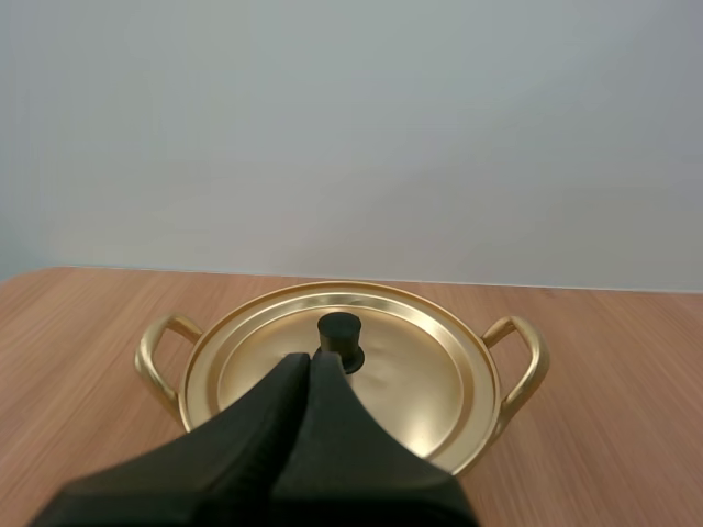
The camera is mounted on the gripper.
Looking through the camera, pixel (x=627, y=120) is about 0.372 m away.
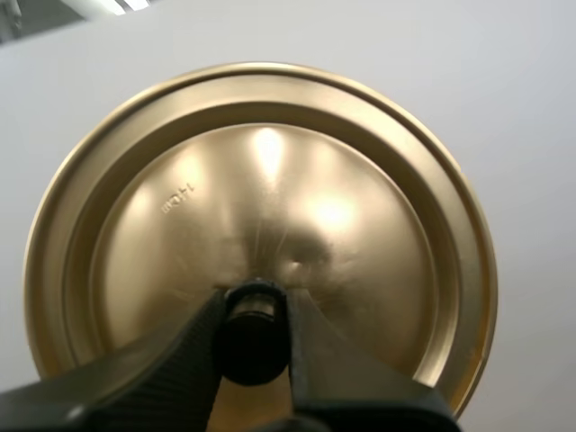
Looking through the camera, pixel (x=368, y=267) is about 0.148 m away.
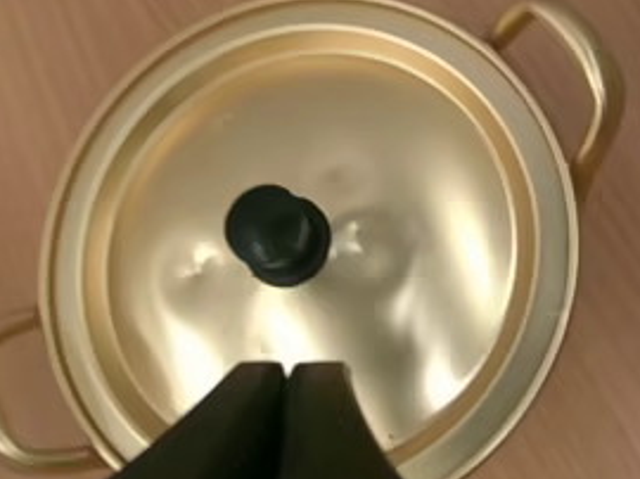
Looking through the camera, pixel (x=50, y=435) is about 0.373 m away.
